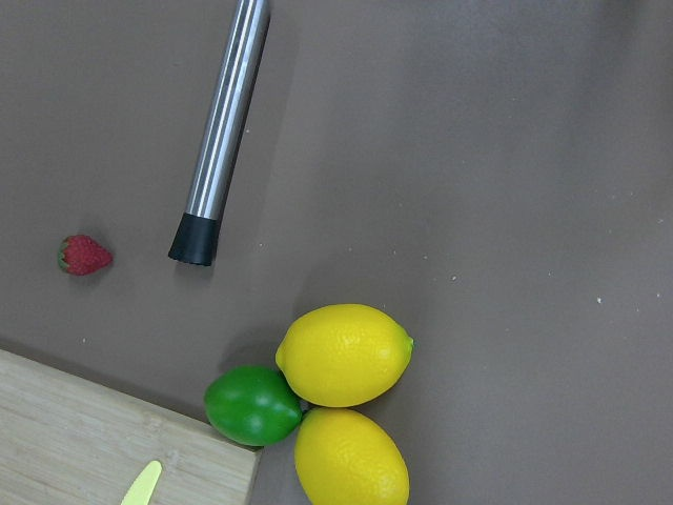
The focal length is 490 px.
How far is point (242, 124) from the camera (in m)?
0.373
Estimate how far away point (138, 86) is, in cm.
38.8
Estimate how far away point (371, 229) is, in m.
0.357
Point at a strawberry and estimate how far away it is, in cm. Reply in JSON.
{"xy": [82, 257], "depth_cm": 37.0}
